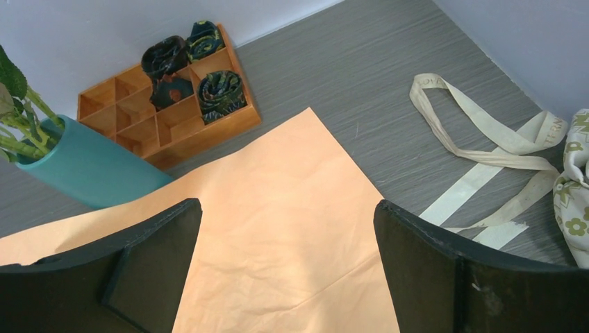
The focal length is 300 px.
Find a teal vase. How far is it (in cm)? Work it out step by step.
Pixel: (89, 168)
Opposite edges: (78, 200), (111, 141)
Apparent size = √((111 − 78)² + (200 − 141)²) = 68 px
Actual size ≈ 8.0 cm
Distance = focal length × actual size ÷ apparent size = 300 × 8.0 ÷ 68 = 35.3 cm
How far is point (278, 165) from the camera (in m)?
0.478
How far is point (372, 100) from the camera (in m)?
0.489
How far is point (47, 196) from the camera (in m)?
0.589
